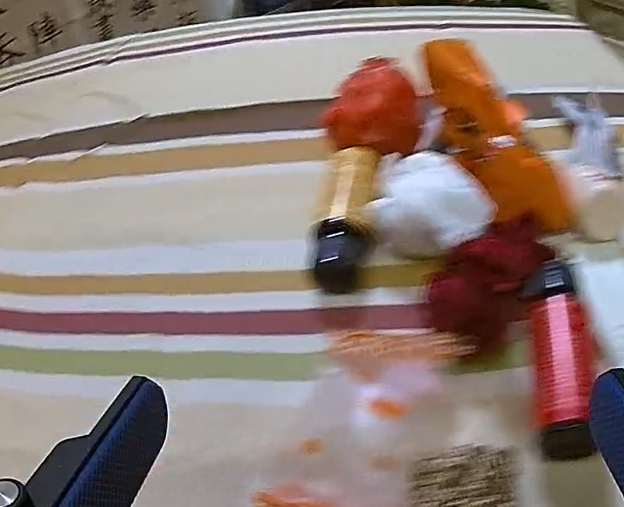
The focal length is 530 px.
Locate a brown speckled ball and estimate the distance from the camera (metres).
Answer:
(464,485), 0.135 metres

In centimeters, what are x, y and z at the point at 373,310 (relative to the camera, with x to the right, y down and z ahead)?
(2.3, 2.2, 19.7)

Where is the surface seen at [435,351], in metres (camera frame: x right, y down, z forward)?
(0.042, 0.034, 0.174)

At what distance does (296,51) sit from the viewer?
0.382 metres

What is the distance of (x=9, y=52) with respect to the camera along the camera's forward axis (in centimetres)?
82.0

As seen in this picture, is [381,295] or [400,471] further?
[381,295]

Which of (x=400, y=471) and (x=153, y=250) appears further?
(x=153, y=250)

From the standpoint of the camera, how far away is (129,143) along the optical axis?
0.312 m

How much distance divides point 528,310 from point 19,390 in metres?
0.198

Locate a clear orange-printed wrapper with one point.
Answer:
(360, 431)

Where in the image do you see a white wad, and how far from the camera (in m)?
(434, 204), 0.194 m

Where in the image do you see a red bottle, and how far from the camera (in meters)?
[557, 359], 0.144 meters

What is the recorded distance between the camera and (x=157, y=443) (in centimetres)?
10.7

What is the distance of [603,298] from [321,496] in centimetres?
12.0

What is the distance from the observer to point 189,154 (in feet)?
0.959

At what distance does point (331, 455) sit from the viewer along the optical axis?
158mm

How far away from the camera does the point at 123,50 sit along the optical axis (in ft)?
1.459

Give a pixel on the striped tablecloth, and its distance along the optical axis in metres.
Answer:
(26, 260), 0.245 metres

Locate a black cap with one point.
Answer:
(339, 255)

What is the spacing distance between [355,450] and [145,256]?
13.4 centimetres

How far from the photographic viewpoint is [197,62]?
391 mm

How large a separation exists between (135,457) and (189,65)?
1.150 feet

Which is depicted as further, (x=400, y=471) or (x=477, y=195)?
(x=477, y=195)
